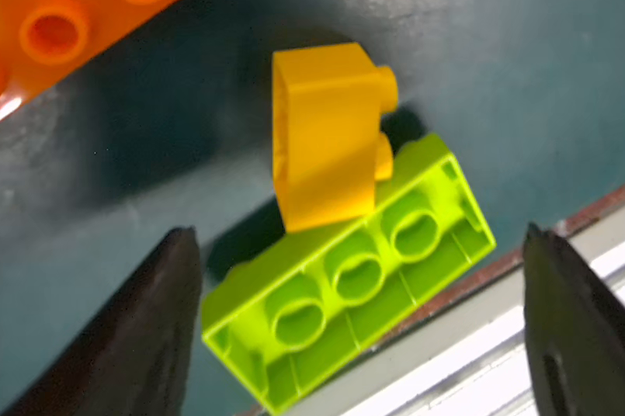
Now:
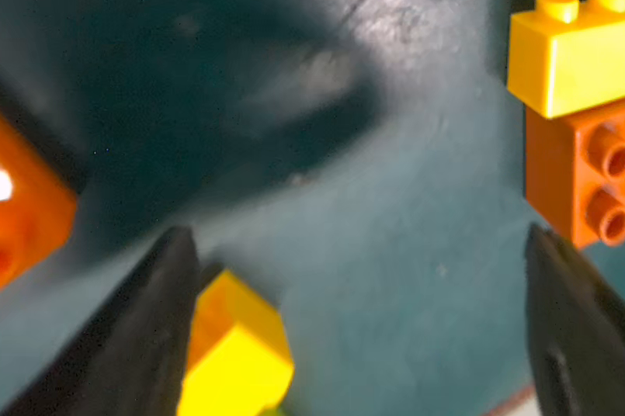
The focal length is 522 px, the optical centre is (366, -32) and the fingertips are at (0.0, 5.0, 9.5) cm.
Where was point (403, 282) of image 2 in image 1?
[552, 44]
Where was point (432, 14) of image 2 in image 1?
out of view
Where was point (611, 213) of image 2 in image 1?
out of view
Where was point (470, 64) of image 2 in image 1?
out of view
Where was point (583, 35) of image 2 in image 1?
out of view
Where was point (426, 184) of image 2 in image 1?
out of view
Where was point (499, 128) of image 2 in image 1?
out of view
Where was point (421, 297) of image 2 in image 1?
[567, 62]
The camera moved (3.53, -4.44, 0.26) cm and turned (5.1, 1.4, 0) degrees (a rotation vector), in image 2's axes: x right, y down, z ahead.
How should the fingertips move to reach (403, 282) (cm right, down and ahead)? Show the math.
Match in image 1: (552, 44)
Lens distortion: small
With the camera's turn undone = (552, 44) rotated by (-5.1, -1.4, 0) degrees = (541, 91)
Disparity in y = 91 - 282 = -191 px
Pixels from centre = 91 - (-32) = 123 px
Depth = (focal length * move down - pixels from centre * move ahead) / disparity = (522 * (-4.44) - 123 * 0.26) / (-191) = (-2317.68 - 31.98) / (-191) = -2349.66 / (-191) = 12.3 cm
Right of the camera ≈ 0.9 cm
Down from the camera ≈ 7.0 cm
Offset = (right, down, depth) - fingertips = (0.9, 7.0, 12.3) - (0.0, 5.0, 9.5) = (0.9, 2.0, 2.8) cm
Is that point where the fingertips would close? no
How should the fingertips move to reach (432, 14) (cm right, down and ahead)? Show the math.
Match in image 1: out of view, so can't triangulate
Estimated depth ≈ 11.9 cm
Right of the camera = (x - centre x) * depth / focal length = (432 - 366) * 11.9 / 522 = 1.5 cm
Down from the camera = (y - centre y) * depth / focal length = (14 - (-32)) * 11.9 / 522 = 1.0 cm
Offset = (right, down, depth) - fingertips = (1.5, 1.0, 11.9) - (0.0, 5.0, 9.5) = (1.5, -4.0, 2.4) cm
Is that point where the fingertips would close? no
